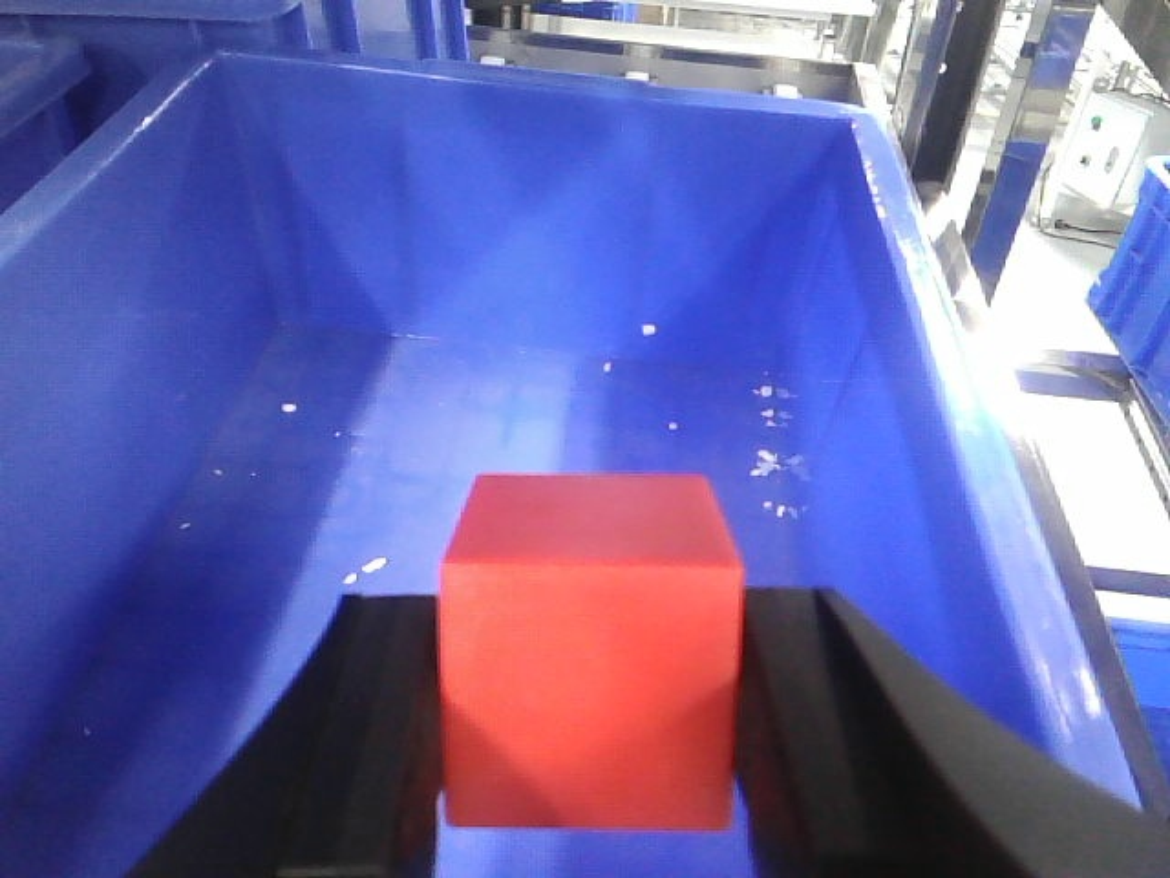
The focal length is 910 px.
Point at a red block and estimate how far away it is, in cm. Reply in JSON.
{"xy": [591, 595], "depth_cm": 10.2}
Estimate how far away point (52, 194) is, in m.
0.350
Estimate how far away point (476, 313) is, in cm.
54.9
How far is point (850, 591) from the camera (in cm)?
37.8
